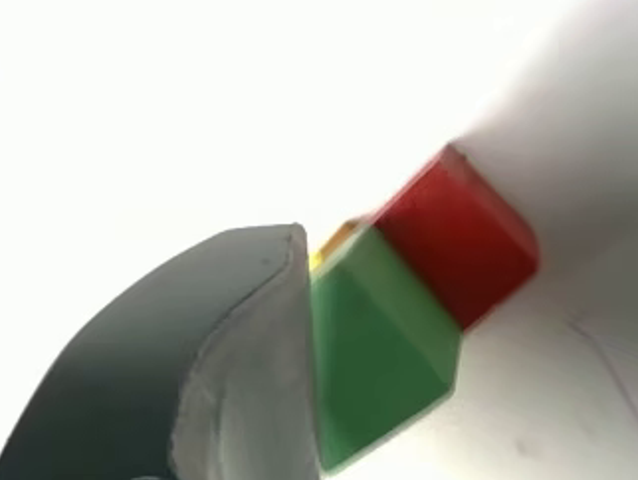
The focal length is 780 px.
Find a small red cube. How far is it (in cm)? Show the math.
Location: (448, 223)
Edges: (411, 181), (509, 293)
Size in pixels = √((509 − 411)² + (293 − 181)²) = 149 px
Physical size ≈ 4.2 cm
Distance from the camera = focal length × physical size ÷ size in pixels = 780 × 4.2 ÷ 149 = 22.0 cm
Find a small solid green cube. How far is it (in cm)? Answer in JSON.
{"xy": [387, 342], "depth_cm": 19.7}
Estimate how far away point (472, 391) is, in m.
0.259
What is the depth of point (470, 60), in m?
0.227
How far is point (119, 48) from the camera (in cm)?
25.3
